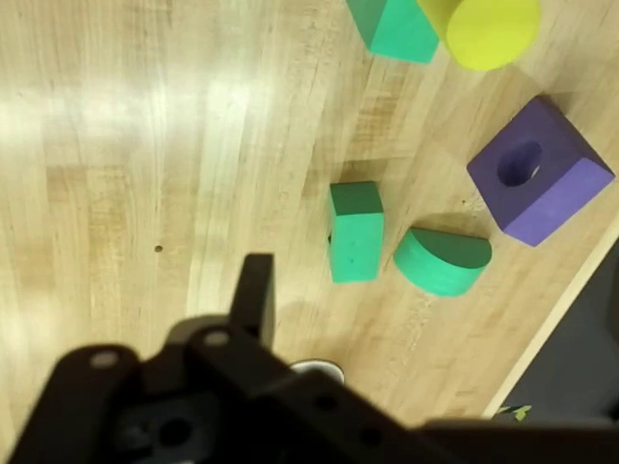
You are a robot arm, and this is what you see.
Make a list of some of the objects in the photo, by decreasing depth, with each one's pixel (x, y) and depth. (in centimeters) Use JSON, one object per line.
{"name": "green half-cylinder block", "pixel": [439, 263], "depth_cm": 49.9}
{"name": "green half-cylinder block", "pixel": [355, 239], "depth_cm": 46.3}
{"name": "purple block with hole", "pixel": [539, 171], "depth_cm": 42.0}

